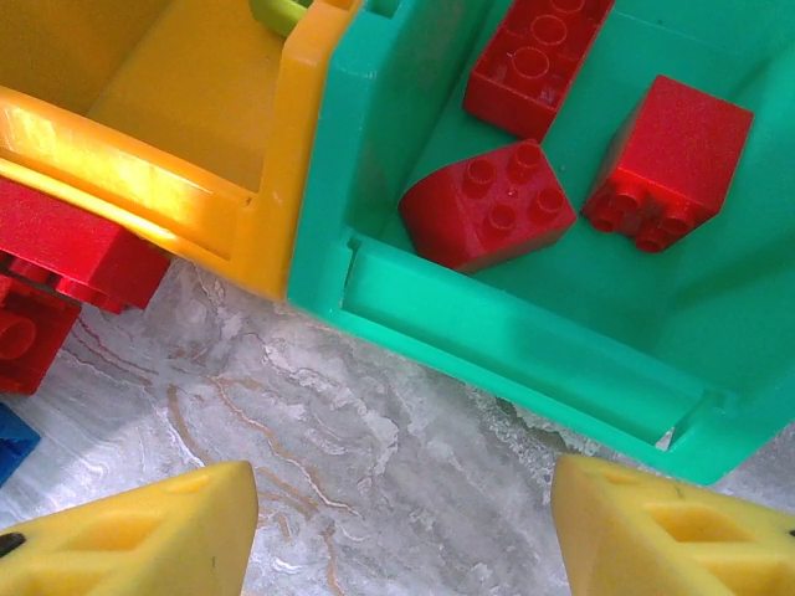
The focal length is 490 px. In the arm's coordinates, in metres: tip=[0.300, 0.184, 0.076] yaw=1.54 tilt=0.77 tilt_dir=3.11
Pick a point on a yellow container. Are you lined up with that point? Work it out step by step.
Yellow container: at (162, 114)
Going straight down, the gripper lands at: (405, 476)
Offset right in the image ≈ -0.089 m
Offset up in the image ≈ 0.127 m
Image right, in the arm's axes = (cos(yaw), sin(yaw)) = (cos(1.54), sin(1.54)) = (0.031, 1.000)
Image up, in the arm's axes = (-sin(yaw), cos(yaw)) = (-1.000, 0.031)
Move = offset right * image right + offset up * image up = -0.089 * (0.031, 1.000) + 0.127 * (-1.000, 0.031) = (-0.130, -0.085) m
Target = tip + move = (0.300, 0.184) + (-0.130, -0.085) = (0.170, 0.099) m
Length of the move = sqrt((-0.130)^2 + (-0.085)^2) = 0.155 m
Lined up (within 0.02 m)? 0.155 >= 0.02, so no
